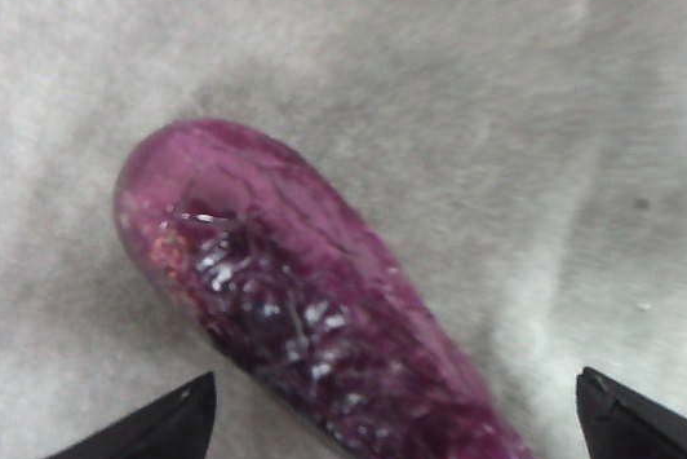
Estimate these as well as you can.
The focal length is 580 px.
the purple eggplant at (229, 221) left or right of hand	Left
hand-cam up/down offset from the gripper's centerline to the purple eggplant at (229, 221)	Up by 3.9 cm
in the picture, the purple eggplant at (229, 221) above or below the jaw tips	Above
